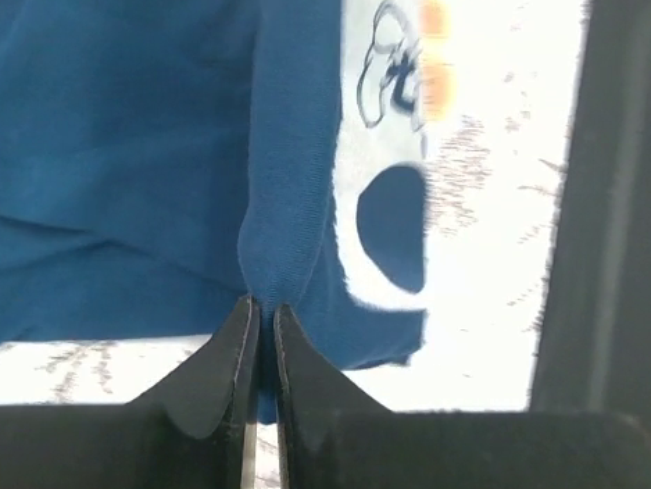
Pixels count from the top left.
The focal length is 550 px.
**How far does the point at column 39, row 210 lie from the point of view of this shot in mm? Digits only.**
220

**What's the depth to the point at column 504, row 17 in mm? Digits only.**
354

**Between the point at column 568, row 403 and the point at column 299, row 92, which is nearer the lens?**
point at column 299, row 92

